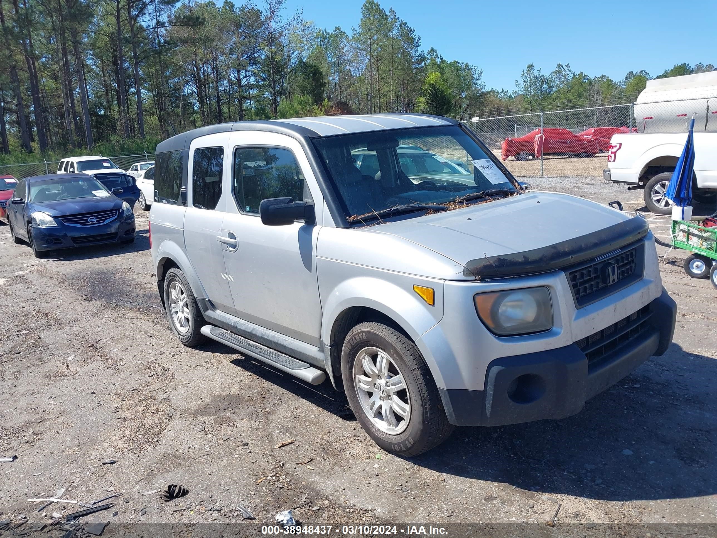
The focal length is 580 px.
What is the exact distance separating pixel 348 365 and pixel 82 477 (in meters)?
1.85

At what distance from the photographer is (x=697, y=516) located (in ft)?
9.42

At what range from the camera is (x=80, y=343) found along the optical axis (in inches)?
254

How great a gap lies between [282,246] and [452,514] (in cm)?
209

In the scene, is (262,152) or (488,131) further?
(488,131)

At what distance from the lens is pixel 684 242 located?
7023mm

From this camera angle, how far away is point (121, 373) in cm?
549

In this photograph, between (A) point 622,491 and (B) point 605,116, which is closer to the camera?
(A) point 622,491

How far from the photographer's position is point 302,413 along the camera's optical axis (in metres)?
4.33

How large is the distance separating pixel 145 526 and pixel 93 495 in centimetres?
57

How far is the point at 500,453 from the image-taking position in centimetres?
358

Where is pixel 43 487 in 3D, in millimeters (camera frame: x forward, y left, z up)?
(3621, 1978, -1371)

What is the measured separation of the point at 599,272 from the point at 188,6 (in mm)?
54144

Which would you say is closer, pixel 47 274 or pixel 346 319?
pixel 346 319

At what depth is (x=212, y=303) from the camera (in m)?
5.34

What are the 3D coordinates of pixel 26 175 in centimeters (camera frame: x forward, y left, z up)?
(3253, 1876, 525)

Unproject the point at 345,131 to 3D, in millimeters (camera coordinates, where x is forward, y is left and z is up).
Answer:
(4289, 96, 1026)

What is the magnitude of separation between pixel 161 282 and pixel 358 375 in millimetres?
3374

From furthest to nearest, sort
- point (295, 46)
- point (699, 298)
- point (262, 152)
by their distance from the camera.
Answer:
point (295, 46), point (699, 298), point (262, 152)

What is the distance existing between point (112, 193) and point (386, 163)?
462 inches

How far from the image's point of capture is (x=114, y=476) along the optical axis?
3.68 meters

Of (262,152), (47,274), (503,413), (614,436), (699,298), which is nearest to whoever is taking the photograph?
(503,413)

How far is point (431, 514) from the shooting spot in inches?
120
